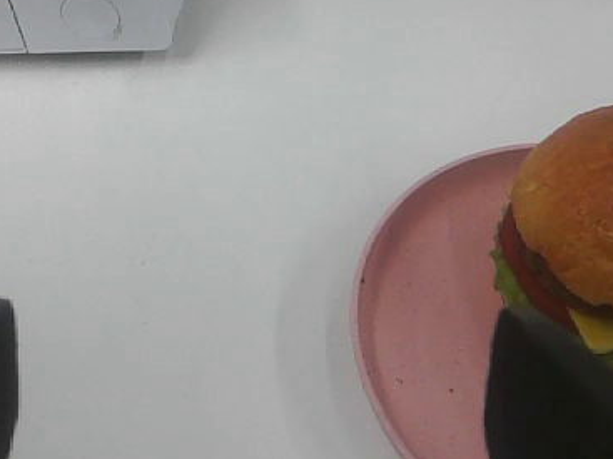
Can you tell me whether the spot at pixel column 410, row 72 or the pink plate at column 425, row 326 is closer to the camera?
the pink plate at column 425, row 326

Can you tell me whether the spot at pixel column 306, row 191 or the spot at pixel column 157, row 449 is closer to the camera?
the spot at pixel column 157, row 449

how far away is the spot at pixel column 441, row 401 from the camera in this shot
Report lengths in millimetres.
374 millimeters

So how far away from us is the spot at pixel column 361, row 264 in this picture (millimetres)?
394 millimeters

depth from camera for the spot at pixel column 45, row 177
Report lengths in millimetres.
461 millimeters

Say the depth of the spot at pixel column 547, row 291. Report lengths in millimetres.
344 millimeters

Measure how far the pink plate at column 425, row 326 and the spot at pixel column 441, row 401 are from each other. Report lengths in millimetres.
37 millimeters

